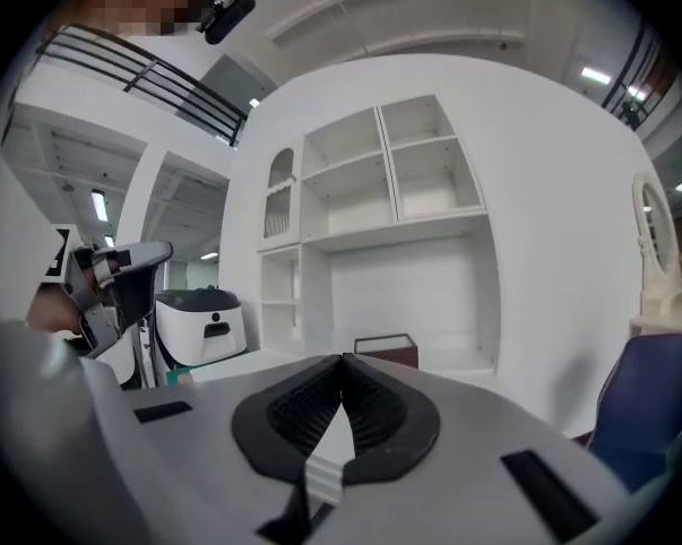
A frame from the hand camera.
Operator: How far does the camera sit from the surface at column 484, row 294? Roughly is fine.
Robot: I'd say 50 centimeters.
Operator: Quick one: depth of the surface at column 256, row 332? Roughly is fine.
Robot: That's 114 centimeters.
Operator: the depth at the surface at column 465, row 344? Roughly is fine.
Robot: 58 centimeters.
